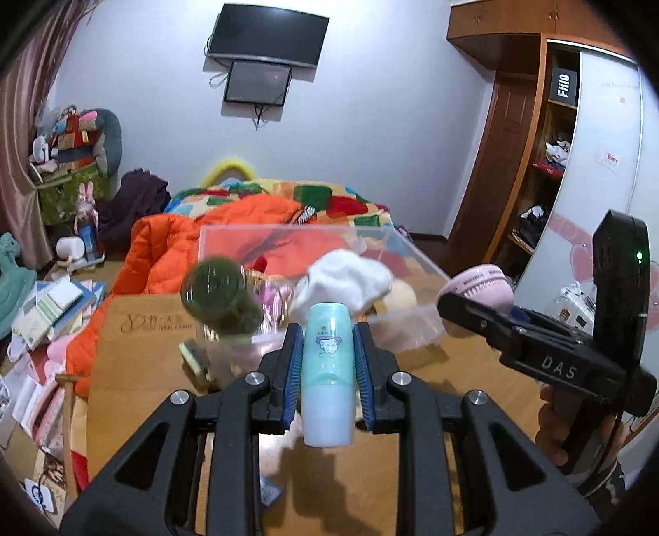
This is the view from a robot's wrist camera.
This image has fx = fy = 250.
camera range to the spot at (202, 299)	12.4 cm
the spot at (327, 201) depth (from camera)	96.9 cm
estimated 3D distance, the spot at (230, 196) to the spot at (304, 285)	79.2 cm
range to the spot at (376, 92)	154.7 cm
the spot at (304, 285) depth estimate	22.8 cm
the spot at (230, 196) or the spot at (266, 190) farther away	the spot at (266, 190)
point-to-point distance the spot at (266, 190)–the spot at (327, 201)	27.1 cm
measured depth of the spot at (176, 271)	31.1 cm
